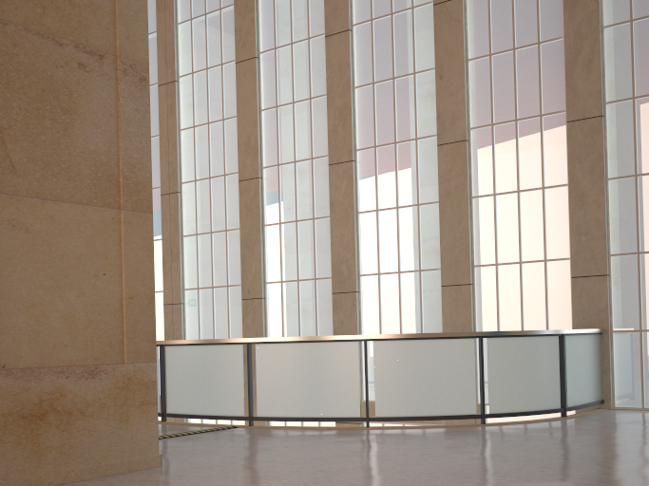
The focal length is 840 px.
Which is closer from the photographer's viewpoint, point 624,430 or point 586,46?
point 624,430

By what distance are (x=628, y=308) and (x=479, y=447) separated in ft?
24.3

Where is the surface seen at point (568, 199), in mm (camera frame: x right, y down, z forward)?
(5514, -955, 19348)

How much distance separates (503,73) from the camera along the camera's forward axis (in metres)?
20.6

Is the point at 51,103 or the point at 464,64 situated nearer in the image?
the point at 51,103

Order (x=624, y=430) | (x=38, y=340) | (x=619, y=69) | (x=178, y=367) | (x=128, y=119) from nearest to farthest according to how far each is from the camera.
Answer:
(x=38, y=340), (x=128, y=119), (x=624, y=430), (x=178, y=367), (x=619, y=69)

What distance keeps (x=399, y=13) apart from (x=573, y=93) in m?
5.39

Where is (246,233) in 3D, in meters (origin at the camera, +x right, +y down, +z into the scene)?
(-2.29, -0.28, 24.78)

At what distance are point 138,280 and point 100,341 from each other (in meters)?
1.04

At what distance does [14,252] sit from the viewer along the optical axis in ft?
32.6

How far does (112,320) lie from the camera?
11.0m

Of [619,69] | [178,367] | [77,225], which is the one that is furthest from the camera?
[619,69]

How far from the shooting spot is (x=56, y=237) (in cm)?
1045

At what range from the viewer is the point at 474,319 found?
20438 mm

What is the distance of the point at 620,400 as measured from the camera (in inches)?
719

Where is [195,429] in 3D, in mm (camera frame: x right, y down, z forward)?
(-2536, 3652, 16166)

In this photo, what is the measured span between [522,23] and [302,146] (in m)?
6.77

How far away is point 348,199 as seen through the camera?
74.7 ft

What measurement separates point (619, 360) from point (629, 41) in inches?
272

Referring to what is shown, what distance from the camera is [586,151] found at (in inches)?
752

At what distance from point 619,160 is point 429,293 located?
5431mm

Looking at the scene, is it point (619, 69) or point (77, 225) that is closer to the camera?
point (77, 225)

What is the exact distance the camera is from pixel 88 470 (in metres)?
10.4
